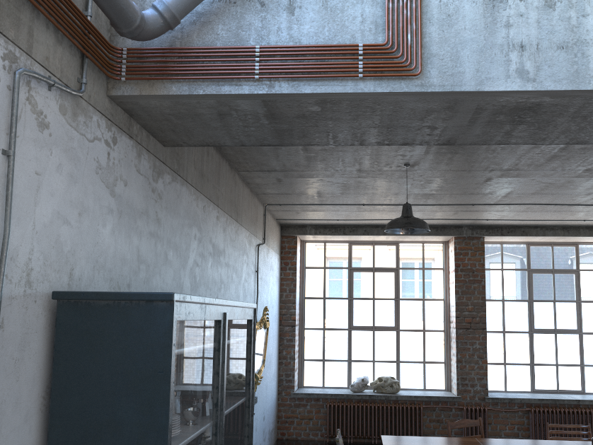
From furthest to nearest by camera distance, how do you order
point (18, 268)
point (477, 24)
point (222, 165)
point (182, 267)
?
point (222, 165), point (182, 267), point (477, 24), point (18, 268)

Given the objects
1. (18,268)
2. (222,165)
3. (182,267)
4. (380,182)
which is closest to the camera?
(18,268)

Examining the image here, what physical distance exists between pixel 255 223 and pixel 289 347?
3.53 m

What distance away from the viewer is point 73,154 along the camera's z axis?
3.19 metres

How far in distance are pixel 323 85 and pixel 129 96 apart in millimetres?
1109

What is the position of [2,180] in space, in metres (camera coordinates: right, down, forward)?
(-1.18, -0.17, 2.55)

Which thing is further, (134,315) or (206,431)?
(206,431)

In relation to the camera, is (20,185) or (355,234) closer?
(20,185)

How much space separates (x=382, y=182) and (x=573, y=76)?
4636mm

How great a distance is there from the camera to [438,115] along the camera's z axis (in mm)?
3820

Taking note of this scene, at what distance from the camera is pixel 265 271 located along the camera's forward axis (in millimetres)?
9842

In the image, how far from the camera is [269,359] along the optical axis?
1035 cm

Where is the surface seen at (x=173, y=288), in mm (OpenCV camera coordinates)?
(-956, 513, 4909)

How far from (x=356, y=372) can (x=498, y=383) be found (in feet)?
8.87

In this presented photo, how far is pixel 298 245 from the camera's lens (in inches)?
479

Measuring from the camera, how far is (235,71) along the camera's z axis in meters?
3.51

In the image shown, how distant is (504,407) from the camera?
11.0 m

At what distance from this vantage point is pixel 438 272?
1224cm

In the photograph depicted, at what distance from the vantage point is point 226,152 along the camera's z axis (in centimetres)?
663

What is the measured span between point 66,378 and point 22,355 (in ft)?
0.75

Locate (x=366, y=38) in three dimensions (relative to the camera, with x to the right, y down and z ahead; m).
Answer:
(0.39, -1.03, 3.50)

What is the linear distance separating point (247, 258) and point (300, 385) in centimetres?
479

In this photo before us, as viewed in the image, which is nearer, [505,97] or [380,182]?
[505,97]
